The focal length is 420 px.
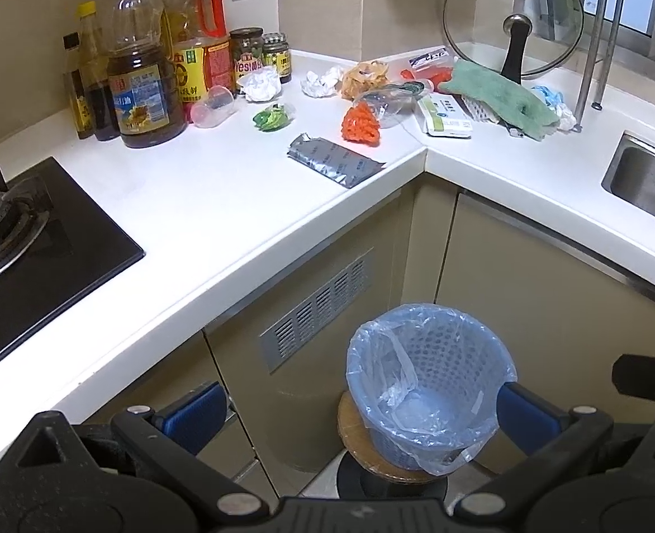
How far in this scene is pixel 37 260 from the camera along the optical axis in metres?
0.394

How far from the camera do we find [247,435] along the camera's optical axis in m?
0.577

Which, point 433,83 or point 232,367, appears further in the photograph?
point 433,83

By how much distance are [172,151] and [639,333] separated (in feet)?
2.372

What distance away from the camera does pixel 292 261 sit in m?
0.478

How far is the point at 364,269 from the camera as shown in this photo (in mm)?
623

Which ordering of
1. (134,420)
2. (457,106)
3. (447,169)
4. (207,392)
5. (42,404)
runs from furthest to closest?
(457,106) > (447,169) > (42,404) > (207,392) > (134,420)

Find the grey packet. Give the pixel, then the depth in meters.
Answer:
[333,168], 0.491 meters

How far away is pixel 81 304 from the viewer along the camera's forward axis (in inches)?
13.67

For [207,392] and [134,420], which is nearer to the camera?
[134,420]

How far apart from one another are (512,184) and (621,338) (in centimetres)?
28.0

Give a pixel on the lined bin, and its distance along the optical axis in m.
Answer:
(428, 383), 0.723 m

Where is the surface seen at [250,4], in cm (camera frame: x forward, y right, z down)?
(69.6, -16.2, -51.7)

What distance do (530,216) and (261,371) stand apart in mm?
405

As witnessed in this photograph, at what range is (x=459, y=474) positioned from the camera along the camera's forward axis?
40.08 inches

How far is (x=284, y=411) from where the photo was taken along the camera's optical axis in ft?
2.066

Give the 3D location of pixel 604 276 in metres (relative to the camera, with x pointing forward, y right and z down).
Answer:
(0.465, 0.366, 0.010)

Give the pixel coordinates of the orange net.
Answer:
(361,124)

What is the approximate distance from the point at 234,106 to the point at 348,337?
0.455m

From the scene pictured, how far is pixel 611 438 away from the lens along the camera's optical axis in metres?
0.074

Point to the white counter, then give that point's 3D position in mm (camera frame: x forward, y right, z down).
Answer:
(216, 210), at (451, -124, -63)
